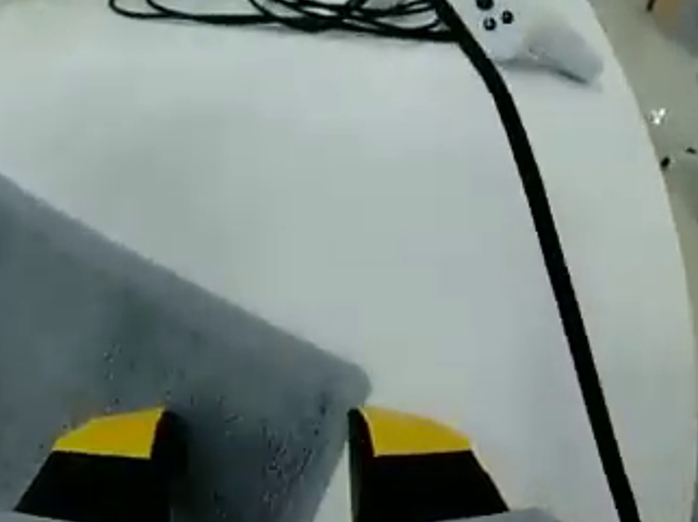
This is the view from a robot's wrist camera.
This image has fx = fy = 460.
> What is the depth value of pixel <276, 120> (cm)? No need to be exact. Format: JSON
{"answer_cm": 23}
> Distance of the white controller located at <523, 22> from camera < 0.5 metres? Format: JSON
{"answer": true}
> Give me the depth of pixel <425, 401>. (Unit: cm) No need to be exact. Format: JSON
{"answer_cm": 14}
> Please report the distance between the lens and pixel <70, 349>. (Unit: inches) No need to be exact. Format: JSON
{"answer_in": 5}
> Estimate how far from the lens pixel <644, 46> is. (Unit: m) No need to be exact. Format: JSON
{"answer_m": 3.05}
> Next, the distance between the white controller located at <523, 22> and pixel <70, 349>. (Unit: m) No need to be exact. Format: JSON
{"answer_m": 0.35}
